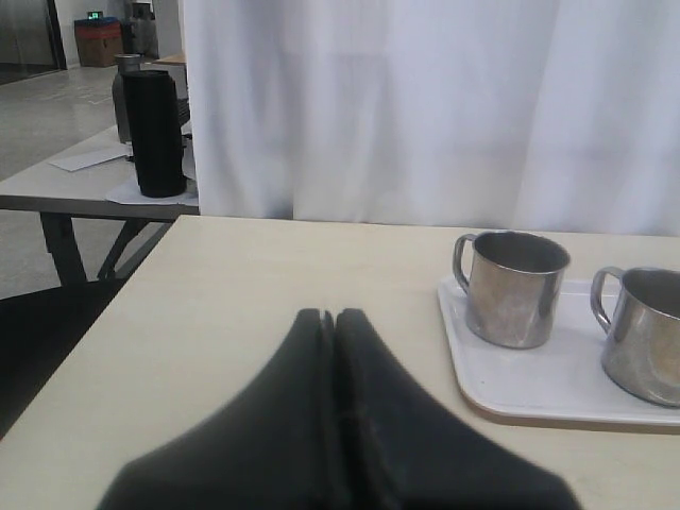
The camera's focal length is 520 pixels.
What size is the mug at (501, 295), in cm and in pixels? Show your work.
True span ≈ 11.8 cm
Endpoints: (490, 341), (517, 232)
Span in the image = √((517 − 490)² + (341 − 232)²) = 112 px
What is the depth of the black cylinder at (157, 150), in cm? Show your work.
True span ≈ 20.0 cm
Endpoints: (147, 70), (163, 197)
Span in the image = √((163 − 147)² + (197 − 70)²) = 128 px
Distance = focal length × true span / span in the image = 520 × 20.0 / 128 = 81.2 cm
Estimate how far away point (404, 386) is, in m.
0.084
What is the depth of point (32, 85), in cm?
460.5
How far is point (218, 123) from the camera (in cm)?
71.1
